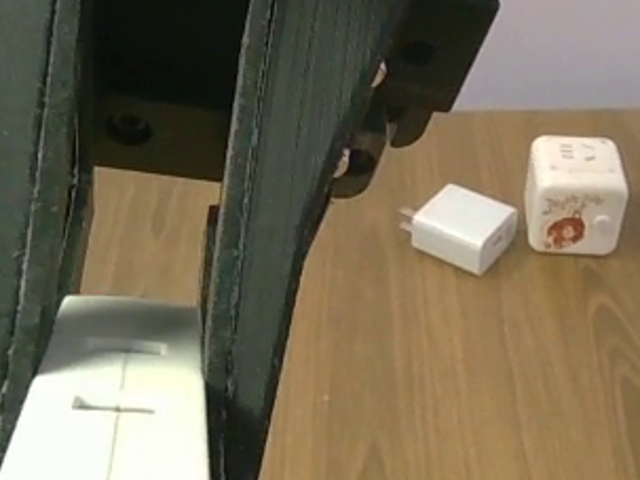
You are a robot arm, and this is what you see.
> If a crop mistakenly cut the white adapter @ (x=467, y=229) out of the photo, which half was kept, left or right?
left
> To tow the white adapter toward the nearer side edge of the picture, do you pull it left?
no
